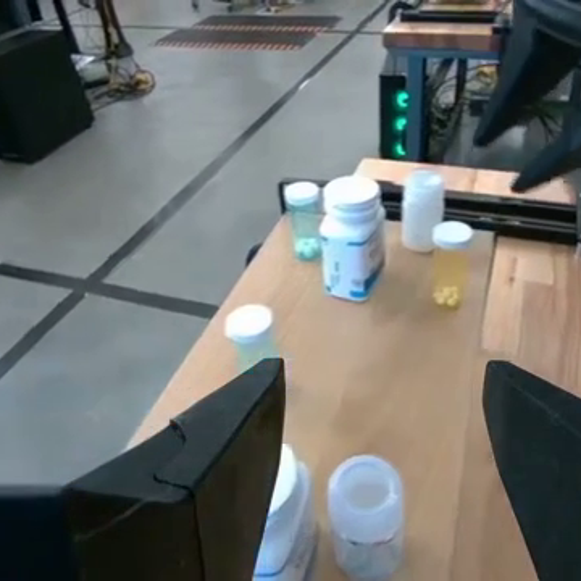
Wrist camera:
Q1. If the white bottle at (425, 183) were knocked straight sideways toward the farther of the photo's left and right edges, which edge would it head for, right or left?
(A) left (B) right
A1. A

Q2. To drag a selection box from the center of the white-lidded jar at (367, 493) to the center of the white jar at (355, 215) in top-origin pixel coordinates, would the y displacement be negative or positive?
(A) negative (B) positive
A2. A

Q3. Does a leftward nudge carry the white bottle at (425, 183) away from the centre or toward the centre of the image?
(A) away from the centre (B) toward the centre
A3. B

